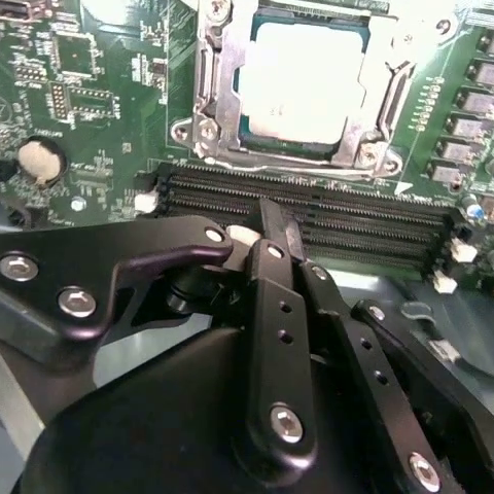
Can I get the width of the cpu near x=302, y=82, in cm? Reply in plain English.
4.8 cm, roughly.
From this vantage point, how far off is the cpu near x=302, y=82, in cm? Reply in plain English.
15.7 cm from the camera.
